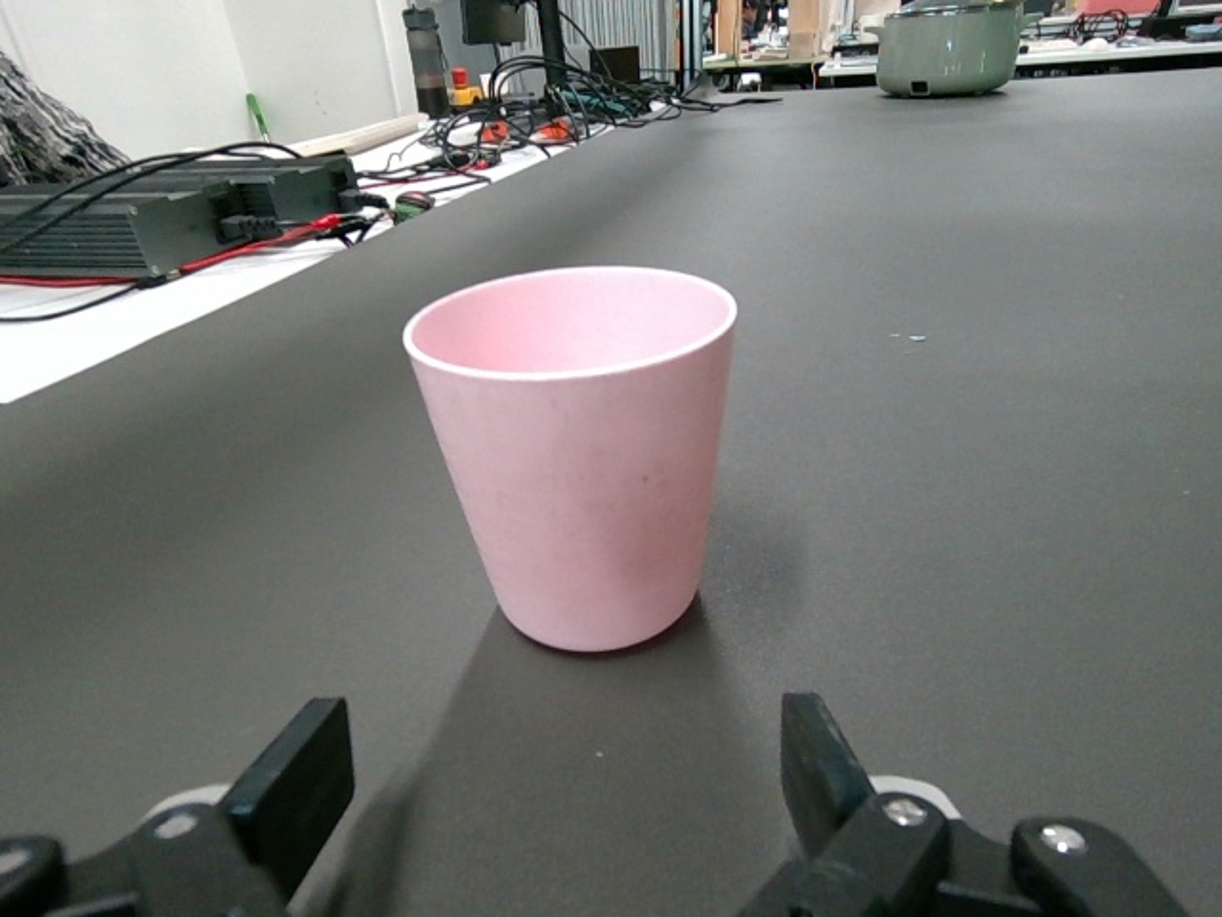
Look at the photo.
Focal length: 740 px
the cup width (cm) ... 6
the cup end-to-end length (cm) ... 10
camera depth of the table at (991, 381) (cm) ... 31
